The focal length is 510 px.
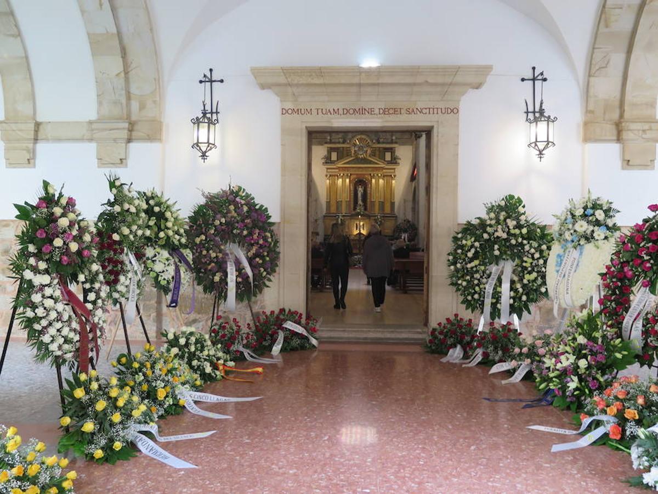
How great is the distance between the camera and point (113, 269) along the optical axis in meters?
4.45

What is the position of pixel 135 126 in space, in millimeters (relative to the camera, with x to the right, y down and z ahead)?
(-2711, -1684, 7180)

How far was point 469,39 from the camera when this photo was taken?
23.2 ft

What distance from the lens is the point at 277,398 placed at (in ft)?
15.4

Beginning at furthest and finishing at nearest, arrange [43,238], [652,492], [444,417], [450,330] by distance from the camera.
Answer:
1. [450,330]
2. [444,417]
3. [43,238]
4. [652,492]

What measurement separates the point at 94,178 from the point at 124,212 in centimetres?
316

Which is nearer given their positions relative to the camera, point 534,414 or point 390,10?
point 534,414

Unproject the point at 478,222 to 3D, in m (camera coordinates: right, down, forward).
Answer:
(1.93, -0.32, 6.60)

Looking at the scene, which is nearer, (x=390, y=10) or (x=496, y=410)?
(x=496, y=410)

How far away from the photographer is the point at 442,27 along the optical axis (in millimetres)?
7066

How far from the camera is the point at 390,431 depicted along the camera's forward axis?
13.0ft

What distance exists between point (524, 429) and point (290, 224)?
166 inches

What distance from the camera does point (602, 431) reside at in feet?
12.0

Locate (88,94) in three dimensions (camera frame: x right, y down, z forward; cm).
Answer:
(-344, -218, 734)

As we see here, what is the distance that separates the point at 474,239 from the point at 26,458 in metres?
5.27

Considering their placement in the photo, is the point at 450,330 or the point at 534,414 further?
the point at 450,330

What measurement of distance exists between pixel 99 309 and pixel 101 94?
4.23 metres

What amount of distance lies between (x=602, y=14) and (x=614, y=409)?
534 cm

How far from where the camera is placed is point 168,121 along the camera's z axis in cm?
731

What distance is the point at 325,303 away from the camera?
9.94 metres

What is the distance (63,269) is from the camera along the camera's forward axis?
144 inches

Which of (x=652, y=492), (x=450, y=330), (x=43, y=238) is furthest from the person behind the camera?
(x=450, y=330)

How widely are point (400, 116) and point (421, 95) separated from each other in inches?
16.1
